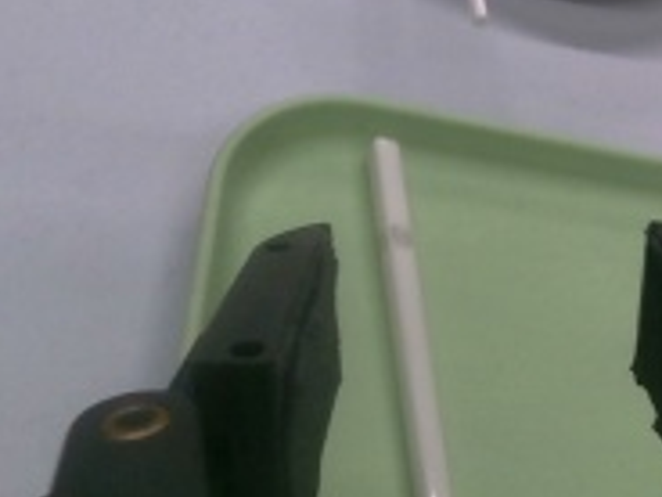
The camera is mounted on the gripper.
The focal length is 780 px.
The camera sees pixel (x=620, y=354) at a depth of 18.1 cm.
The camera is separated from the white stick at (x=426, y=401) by 16.0 cm.
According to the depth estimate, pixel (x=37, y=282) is 16.0 cm from the camera.
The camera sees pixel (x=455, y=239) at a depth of 18.9 cm.
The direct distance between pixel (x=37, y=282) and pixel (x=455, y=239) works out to 9.3 cm.
